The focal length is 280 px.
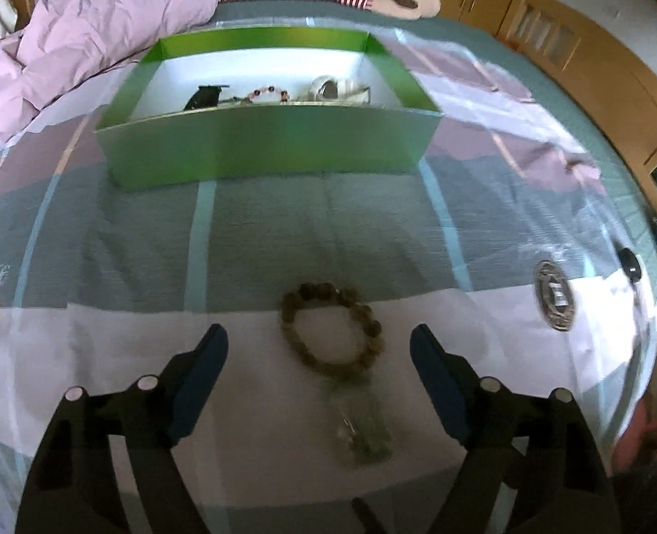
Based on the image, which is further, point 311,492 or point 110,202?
point 110,202

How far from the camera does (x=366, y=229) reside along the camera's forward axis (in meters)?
0.22

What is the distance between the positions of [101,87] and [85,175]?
0.740 ft

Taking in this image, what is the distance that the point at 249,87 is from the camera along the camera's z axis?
0.28 meters

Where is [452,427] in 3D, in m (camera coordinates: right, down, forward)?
(0.040, 0.052, 0.074)

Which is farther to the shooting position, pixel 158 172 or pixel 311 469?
pixel 158 172

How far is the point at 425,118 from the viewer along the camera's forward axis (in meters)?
0.19

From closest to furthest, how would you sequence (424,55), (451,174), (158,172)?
1. (158,172)
2. (451,174)
3. (424,55)

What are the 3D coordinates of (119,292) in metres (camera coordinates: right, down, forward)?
(-0.147, 0.020, 0.159)

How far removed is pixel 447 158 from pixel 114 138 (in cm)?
31.5

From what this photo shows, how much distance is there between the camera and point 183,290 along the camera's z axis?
171mm

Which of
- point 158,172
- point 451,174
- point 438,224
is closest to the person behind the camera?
point 158,172

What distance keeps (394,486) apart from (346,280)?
14.8 cm

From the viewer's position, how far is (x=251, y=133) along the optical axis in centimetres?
17.7

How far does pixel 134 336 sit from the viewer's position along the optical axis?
0.491 feet

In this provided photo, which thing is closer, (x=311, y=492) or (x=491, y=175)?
(x=311, y=492)

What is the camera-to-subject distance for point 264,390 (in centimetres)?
15.5

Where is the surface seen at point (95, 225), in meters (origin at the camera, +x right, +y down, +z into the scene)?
(-0.194, -0.032, 0.174)

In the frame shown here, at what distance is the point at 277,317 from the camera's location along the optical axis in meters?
0.17

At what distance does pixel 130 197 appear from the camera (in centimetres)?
19.1

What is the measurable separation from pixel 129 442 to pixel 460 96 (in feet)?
1.74

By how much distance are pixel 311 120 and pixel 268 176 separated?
65 millimetres

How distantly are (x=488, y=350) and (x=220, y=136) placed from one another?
0.836 feet
